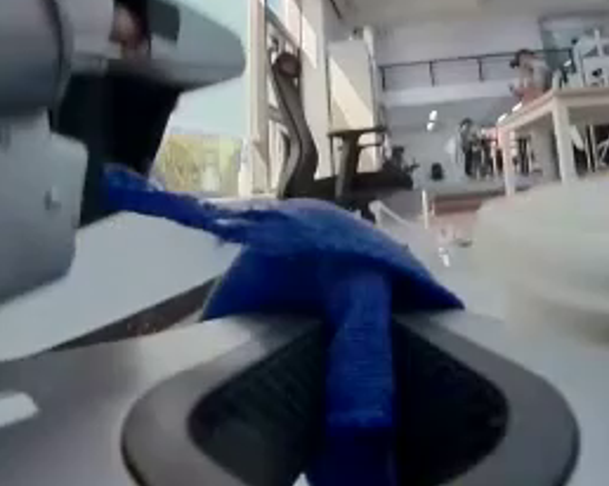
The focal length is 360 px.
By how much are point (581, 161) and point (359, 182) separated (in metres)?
4.03

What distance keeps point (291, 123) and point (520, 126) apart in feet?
4.49

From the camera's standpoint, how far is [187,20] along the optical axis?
0.423 ft

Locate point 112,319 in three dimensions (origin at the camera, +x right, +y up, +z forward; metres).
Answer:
(-0.515, -0.226, 0.969)

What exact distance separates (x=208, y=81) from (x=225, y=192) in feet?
6.88

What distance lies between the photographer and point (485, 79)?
13.107ft

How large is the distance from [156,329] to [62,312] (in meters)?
0.35

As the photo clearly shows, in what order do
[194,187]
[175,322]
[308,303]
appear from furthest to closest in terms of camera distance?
[194,187]
[175,322]
[308,303]

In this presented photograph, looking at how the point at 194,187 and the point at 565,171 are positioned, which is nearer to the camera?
the point at 565,171

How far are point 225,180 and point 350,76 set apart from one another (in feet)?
5.77

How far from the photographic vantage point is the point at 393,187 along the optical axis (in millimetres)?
1372

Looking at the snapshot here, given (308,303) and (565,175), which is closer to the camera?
(308,303)

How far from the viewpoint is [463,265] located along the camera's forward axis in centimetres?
161.4

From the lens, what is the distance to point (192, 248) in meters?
1.32

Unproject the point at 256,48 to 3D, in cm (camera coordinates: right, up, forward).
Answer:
(-40.9, 143.4, 242.1)

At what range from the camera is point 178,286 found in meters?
1.25

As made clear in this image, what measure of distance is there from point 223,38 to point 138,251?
3.360ft

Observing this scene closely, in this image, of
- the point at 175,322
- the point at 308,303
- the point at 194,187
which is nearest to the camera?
the point at 308,303

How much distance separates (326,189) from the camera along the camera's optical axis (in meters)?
1.40

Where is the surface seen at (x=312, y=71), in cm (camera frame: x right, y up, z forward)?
(4.9, 165.2, 321.0)

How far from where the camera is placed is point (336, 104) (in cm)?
320.2

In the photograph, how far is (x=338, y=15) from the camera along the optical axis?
3.91 meters
